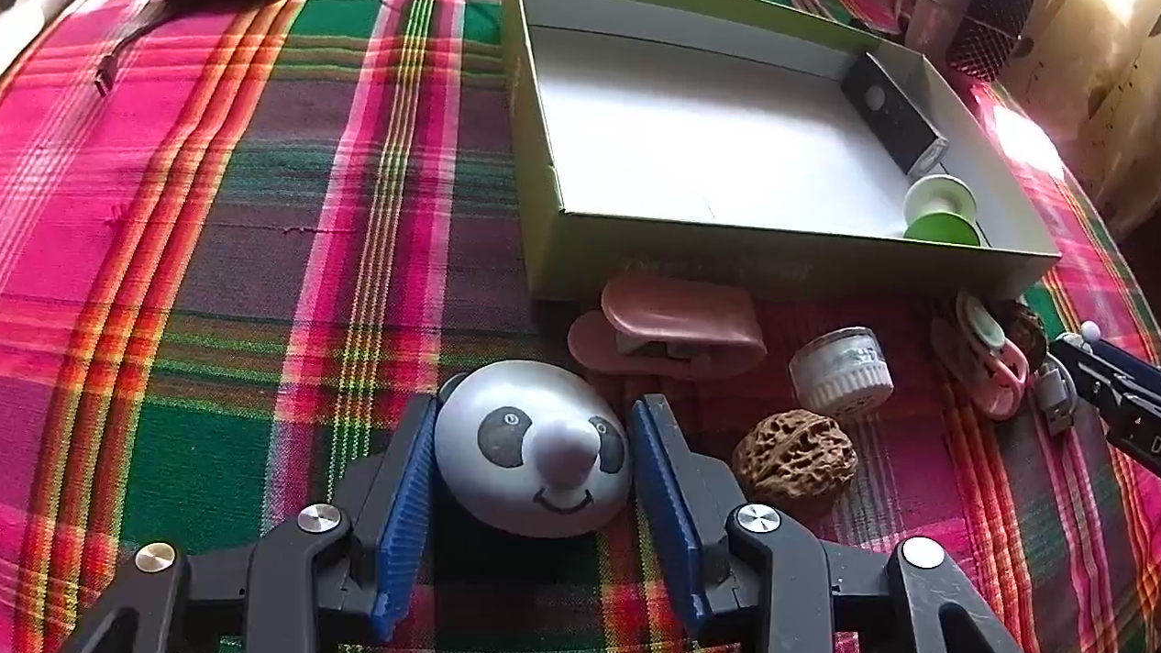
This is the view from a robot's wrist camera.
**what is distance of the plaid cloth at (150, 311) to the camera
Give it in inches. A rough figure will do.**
5 in.

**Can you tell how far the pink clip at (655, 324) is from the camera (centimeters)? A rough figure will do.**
13 cm.

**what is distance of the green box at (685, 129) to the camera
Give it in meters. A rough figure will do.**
0.21 m.

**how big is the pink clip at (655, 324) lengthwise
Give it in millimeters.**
47 mm.

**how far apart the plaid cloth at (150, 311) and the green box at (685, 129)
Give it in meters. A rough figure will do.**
0.19 m.

